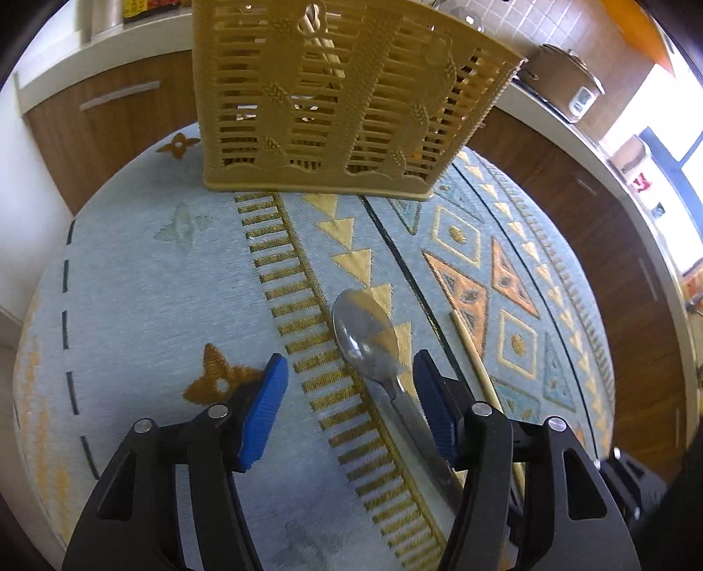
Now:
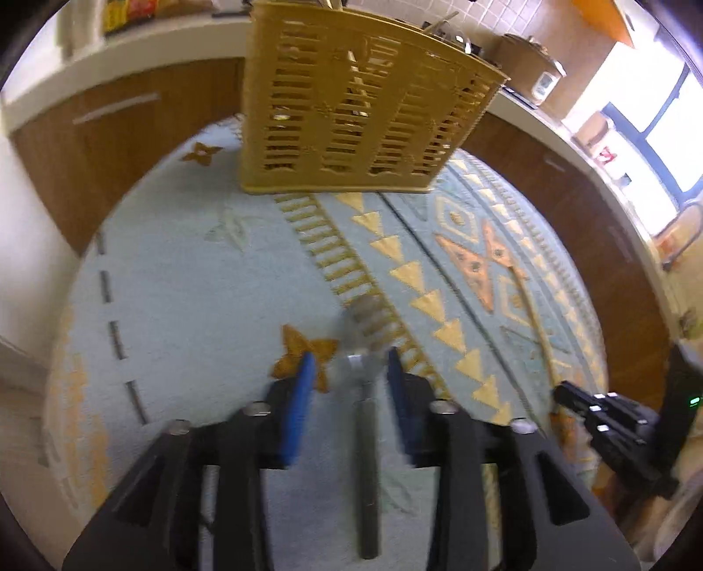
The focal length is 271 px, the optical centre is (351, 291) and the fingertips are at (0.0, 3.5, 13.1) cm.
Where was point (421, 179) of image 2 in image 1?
[417, 184]
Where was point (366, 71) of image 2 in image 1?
[326, 43]
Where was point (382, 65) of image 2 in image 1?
[346, 36]
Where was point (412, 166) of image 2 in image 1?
[404, 166]
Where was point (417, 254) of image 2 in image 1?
[391, 276]
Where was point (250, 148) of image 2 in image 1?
[205, 139]
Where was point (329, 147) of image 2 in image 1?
[293, 139]
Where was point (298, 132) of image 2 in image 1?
[254, 121]
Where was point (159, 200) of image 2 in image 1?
[127, 193]
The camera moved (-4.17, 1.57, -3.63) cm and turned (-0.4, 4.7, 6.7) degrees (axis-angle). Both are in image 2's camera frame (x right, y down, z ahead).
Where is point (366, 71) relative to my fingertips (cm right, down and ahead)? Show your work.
In image 1: (326, 43)
Lens distortion: too large to triangulate
Estimated depth: about 12.0 cm
Right of the camera: about 0.9 cm
Down from the camera: about -12.9 cm
From the fingertips = (right, down, depth) - fingertips = (0.9, -12.9, 12.0) - (0.0, 3.5, 13.1) = (0.9, -16.4, -1.1) cm
If I closed now, would that point be between the fingertips? no
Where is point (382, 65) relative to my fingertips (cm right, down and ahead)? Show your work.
In image 1: (346, 36)
Lens distortion: too large to triangulate
Estimated depth: about 11.8 cm
Right of the camera: about 1.9 cm
Down from the camera: about -13.4 cm
From the fingertips = (right, down, depth) - fingertips = (1.9, -13.4, 11.8) - (0.0, 3.5, 13.1) = (1.9, -16.9, -1.3) cm
If I closed now, would that point be between the fingertips? no
